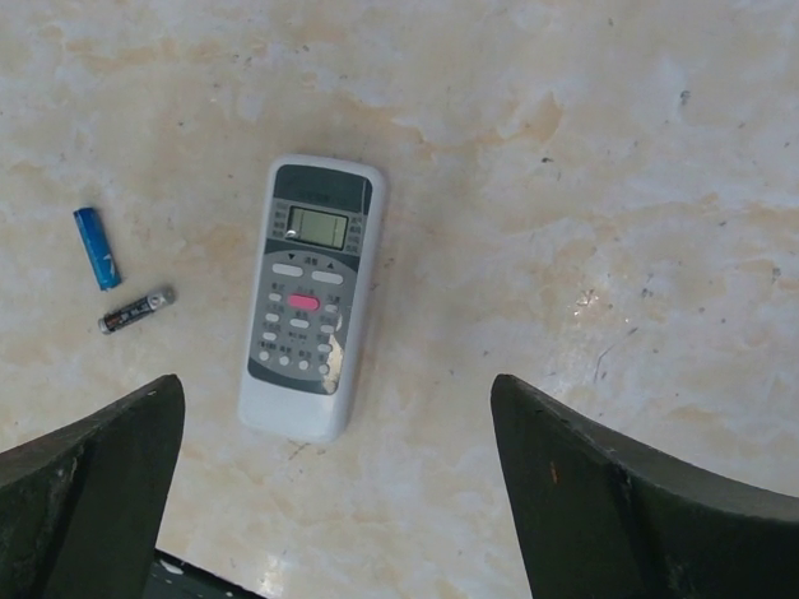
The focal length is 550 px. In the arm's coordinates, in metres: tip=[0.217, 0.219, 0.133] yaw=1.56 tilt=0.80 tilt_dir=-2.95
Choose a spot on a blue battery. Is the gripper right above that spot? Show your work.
Blue battery: at (87, 219)
Going straight down, the gripper lands at: (390, 330)
Gap right in the picture ≈ -0.155 m
Gap up in the picture ≈ 0.053 m
Picture right, in the arm's axes = (cos(yaw), sin(yaw)) = (cos(1.56), sin(1.56)) = (0.011, 1.000)
Picture up, in the arm's axes = (-sin(yaw), cos(yaw)) = (-1.000, 0.011)
Move = gap right × picture right + gap up × picture up = -0.155 × (0.011, 1.000) + 0.053 × (-1.000, 0.011) = (-0.055, -0.154) m
Target = tip + move = (0.217, 0.219) + (-0.055, -0.154) = (0.162, 0.065) m
Distance to move = √((-0.055)² + (-0.154)²) = 0.164 m
Lined up (within 0.02 m)? 0.164 ≥ 0.02, so no
